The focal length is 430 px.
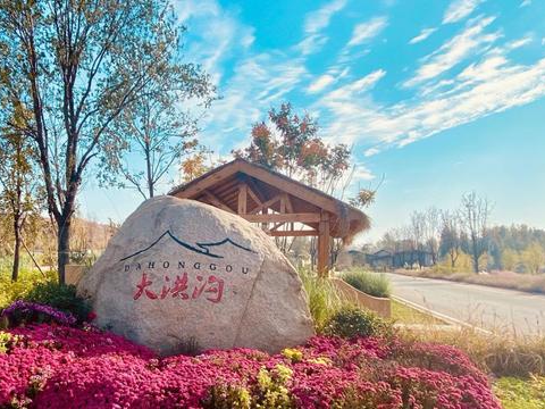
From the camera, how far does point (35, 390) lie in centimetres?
349

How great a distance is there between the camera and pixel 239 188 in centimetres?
1231

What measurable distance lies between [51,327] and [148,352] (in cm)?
106

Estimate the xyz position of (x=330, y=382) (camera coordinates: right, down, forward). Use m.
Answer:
(0.47, 1.43, 3.46)

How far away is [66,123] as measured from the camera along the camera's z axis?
504 inches

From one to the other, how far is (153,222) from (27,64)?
29.3ft

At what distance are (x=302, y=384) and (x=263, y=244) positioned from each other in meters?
2.70

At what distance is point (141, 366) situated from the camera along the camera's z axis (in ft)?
12.6

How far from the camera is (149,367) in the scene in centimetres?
409

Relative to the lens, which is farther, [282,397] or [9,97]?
[9,97]

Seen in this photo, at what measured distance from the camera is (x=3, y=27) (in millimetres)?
11814

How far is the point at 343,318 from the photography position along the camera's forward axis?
20.7 ft

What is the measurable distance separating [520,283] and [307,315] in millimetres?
24160

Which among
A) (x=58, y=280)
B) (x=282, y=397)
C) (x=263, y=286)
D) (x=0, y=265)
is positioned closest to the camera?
(x=282, y=397)

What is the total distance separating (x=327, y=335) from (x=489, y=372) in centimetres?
238

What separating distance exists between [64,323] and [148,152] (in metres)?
14.6

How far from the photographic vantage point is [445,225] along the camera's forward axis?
52063mm

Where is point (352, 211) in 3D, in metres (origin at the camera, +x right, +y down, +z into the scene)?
(1.97, 0.18, 10.49)

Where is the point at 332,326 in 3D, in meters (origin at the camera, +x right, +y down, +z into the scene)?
(0.89, 1.80, 6.34)

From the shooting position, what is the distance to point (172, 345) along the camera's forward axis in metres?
5.14

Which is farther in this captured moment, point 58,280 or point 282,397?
point 58,280

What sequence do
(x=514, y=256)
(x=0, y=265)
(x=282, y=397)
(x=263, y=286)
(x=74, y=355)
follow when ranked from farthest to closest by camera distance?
(x=514, y=256), (x=0, y=265), (x=263, y=286), (x=74, y=355), (x=282, y=397)

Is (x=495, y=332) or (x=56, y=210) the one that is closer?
(x=495, y=332)
